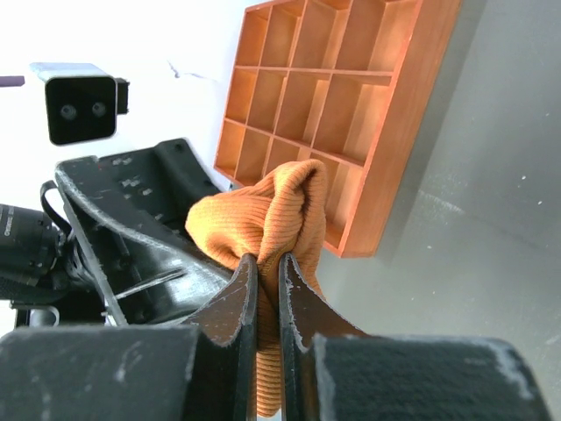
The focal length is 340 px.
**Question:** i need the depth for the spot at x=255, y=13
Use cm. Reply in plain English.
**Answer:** Looking through the camera, the spot at x=255, y=13 is about 51.0 cm away.

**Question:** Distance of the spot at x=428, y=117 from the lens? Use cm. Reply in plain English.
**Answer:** The distance between the lens and the spot at x=428, y=117 is 31.5 cm.

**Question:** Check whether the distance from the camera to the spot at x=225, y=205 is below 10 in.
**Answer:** yes

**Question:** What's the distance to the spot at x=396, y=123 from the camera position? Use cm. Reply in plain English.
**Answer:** In camera coordinates, the spot at x=396, y=123 has a depth of 30.5 cm.

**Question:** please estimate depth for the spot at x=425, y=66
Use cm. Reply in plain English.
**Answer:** In this image, the depth of the spot at x=425, y=66 is roughly 29.7 cm.

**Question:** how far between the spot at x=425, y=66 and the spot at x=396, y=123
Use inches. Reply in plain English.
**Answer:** Straight-line distance, the spot at x=425, y=66 to the spot at x=396, y=123: 2.1 in.

